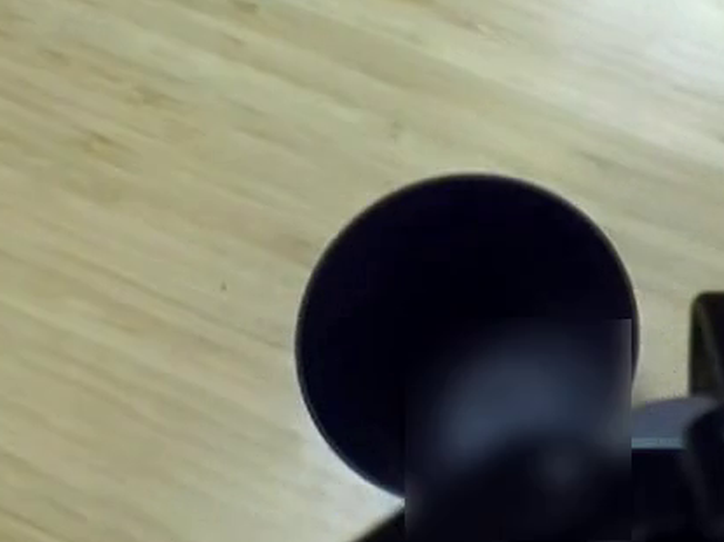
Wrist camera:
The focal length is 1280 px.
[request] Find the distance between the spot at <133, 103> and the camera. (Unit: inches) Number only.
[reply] 20.0
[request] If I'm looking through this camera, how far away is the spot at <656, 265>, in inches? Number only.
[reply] 17.6
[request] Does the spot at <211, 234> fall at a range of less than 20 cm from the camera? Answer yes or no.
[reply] no
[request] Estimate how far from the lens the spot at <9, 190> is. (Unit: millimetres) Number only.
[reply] 509
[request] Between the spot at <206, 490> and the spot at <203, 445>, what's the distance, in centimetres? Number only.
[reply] 1.6
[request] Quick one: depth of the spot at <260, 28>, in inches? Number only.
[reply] 20.0
